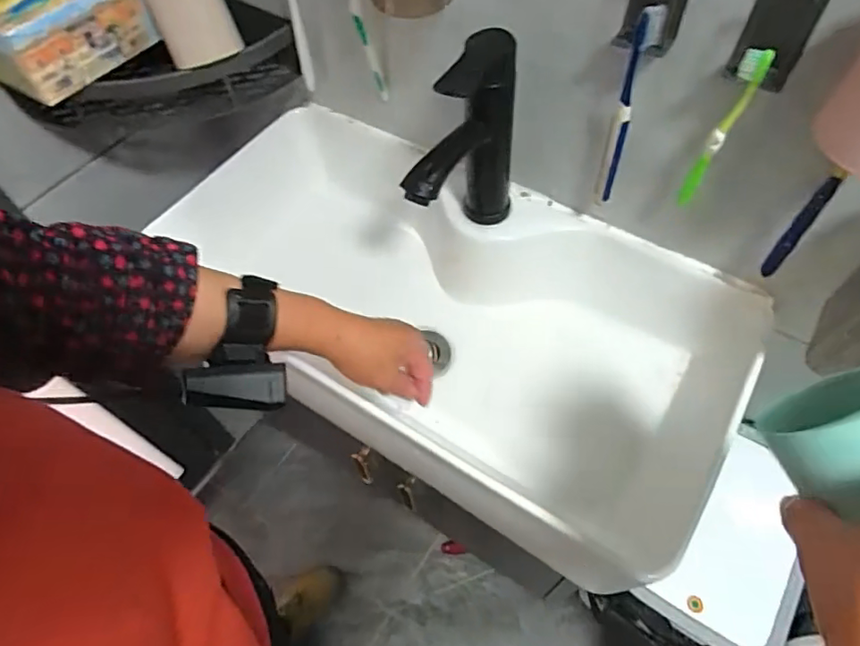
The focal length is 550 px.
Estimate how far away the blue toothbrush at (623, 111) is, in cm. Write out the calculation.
Opposite edges: (656, 5), (595, 203)
Physical size across the view ~ 17.2 cm
Size in the image = sqrt((656 - 595)**2 + (203 - 5)**2) = 207 px
Distance = focal length * physical size / size in the image = 550 * 17.2 / 207 = 45.7 cm
